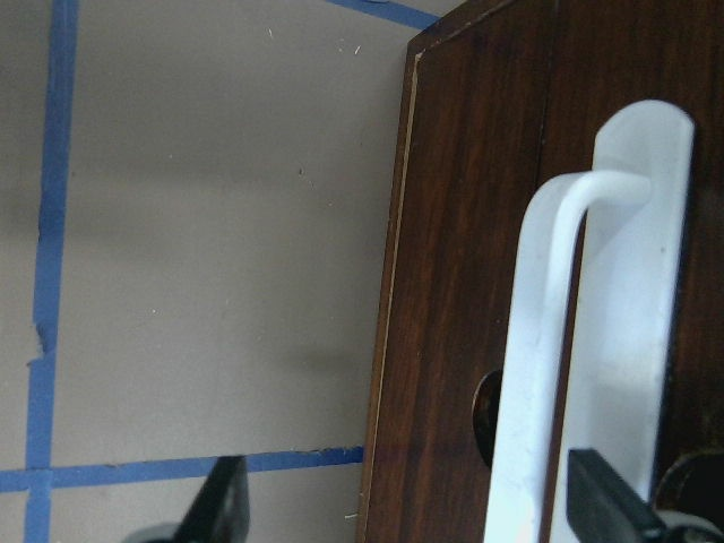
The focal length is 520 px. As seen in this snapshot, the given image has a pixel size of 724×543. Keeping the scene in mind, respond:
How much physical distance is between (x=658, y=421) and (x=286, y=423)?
192 millimetres

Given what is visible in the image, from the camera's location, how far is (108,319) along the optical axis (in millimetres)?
238

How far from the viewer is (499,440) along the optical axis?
136 mm

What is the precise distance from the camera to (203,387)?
0.26m

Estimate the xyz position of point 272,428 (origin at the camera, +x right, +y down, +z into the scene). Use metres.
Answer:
(-0.051, 0.084, 0.274)

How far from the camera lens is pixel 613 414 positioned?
139 millimetres

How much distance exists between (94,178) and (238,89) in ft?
0.25

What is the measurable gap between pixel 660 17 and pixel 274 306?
0.20 meters

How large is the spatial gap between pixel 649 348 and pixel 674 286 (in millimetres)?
17

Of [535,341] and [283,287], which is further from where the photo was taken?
[283,287]

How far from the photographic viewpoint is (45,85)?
220 millimetres

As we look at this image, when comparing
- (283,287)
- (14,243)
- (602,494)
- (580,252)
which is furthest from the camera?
(283,287)

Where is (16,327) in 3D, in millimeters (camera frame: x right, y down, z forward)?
(-151, 25, 223)

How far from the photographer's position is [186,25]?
24.0 cm

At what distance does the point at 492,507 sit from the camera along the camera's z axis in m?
0.14

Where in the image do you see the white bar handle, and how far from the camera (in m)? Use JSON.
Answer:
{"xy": [535, 339], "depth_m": 0.128}

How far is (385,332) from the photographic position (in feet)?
0.93

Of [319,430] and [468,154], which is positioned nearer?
[468,154]
